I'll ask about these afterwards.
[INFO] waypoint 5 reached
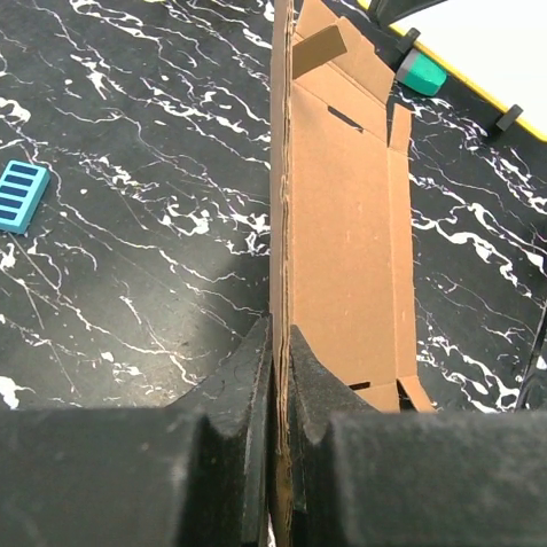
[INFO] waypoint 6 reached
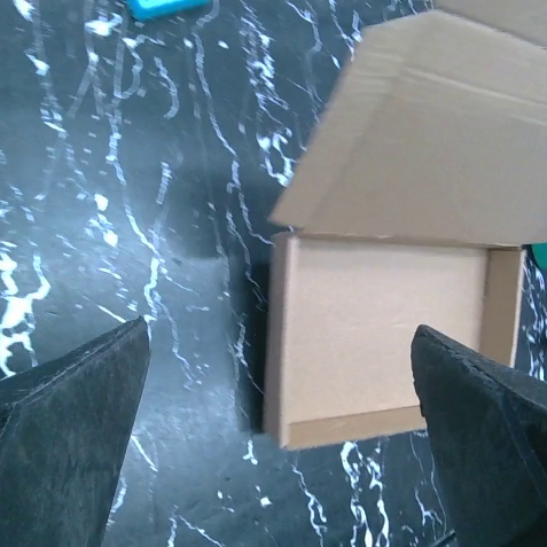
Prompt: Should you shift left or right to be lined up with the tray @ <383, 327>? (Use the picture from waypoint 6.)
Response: Right.

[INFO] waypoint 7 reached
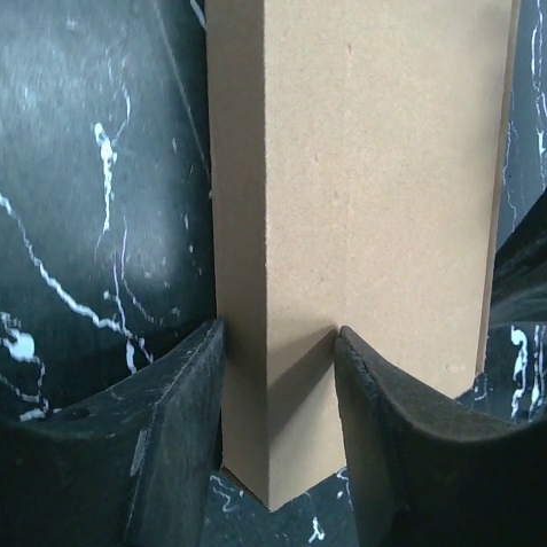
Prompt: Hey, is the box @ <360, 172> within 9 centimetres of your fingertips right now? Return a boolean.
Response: True

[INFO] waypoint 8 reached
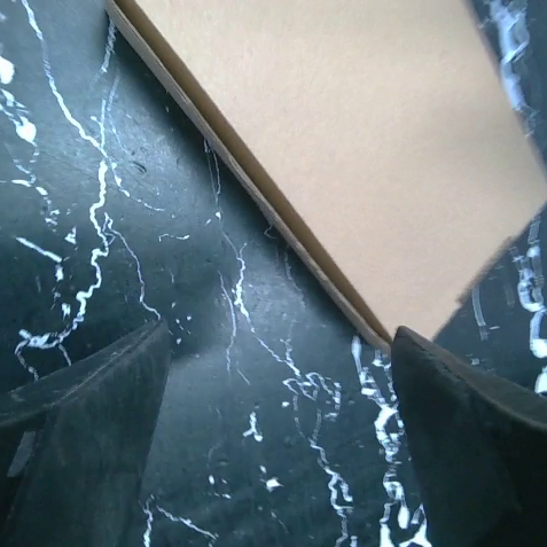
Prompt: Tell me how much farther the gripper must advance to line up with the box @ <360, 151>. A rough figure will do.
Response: 8 centimetres.

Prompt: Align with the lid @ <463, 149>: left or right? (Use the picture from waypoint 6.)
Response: Right.

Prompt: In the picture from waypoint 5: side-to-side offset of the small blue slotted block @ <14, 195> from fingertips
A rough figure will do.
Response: 21 centimetres to the left.

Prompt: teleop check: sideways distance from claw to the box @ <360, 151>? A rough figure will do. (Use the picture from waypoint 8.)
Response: 3 centimetres to the right.

